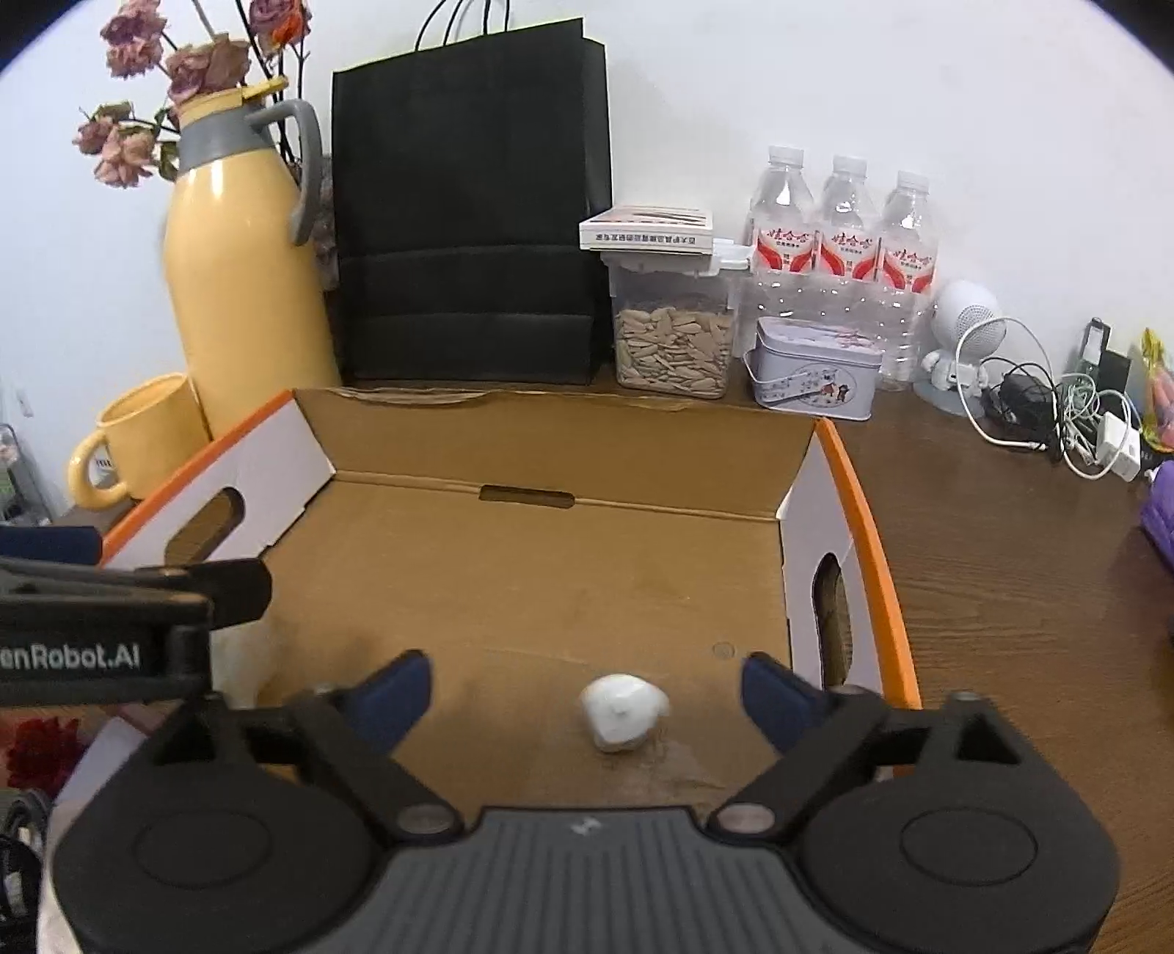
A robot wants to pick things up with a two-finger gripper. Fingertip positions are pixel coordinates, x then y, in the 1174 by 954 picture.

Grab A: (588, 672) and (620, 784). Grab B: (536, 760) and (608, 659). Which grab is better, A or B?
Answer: A

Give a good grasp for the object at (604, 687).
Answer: [[620, 655], [643, 798]]

